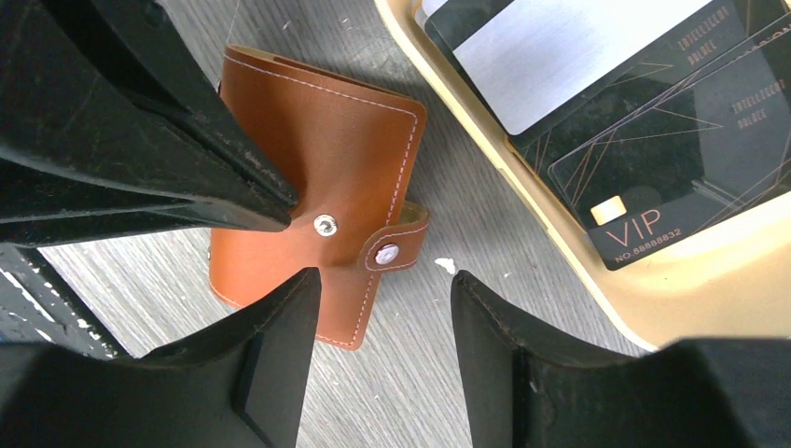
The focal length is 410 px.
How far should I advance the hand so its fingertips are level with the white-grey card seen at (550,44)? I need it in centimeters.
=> 4.2 cm
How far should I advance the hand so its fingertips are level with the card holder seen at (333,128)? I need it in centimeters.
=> 3.0 cm
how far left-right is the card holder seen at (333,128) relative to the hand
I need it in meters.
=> 0.016 m to the left
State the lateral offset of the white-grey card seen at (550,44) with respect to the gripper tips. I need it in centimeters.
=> 5.3 cm to the right
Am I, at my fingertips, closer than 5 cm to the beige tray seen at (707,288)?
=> no
